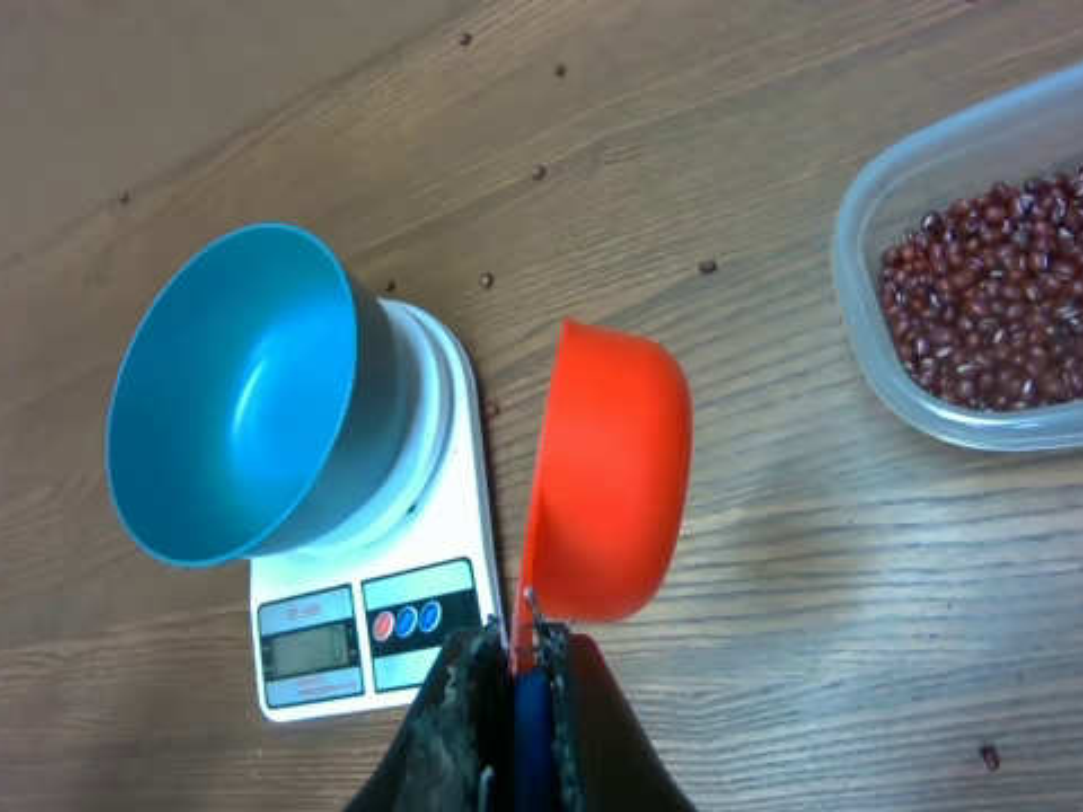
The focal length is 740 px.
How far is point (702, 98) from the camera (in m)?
0.389
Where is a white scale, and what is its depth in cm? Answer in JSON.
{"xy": [362, 598], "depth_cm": 37.4}
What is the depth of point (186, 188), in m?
0.595
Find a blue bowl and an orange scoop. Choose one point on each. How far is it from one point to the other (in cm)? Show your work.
Blue bowl: at (262, 404), depth ≈ 41.6 cm
Orange scoop: at (612, 465), depth ≈ 12.5 cm
Offset across the image ≈ 17.2 cm
Depth offset = 41.6 - 12.5 = 29.1 cm
Straight-line distance = √(offset across the image² + depth offset²) = √(17.2² + 29.1²) = 33.8 cm
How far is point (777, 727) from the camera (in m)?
0.290
